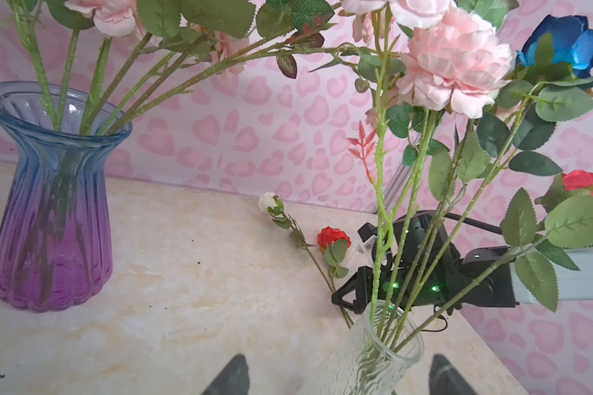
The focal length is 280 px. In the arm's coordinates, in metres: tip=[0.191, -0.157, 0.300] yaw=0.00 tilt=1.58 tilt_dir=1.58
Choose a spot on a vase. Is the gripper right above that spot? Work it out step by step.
Vase: pixel (349, 389)
Spot straight below the gripper: below the image
Error right in the image ≈ 0.100 m
Error up in the image ≈ 0.116 m
Image right, in the arm's axes = (cos(yaw), sin(yaw)) = (cos(0.00), sin(0.00)) = (1.000, 0.000)
Image up, in the arm's axes = (-sin(yaw), cos(yaw)) = (0.000, 1.000)
Move = error right × image right + error up × image up = 0.100 × (1.000, 0.000) + 0.116 × (0.000, 1.000) = (0.100, 0.116) m
Goal = tip + move = (0.191, -0.157) + (0.100, 0.116) = (0.291, -0.041) m
Distance to move = √(0.100² + 0.116²) = 0.153 m
Lined up (within 0.02 m)? 0.153 ≥ 0.02, so no
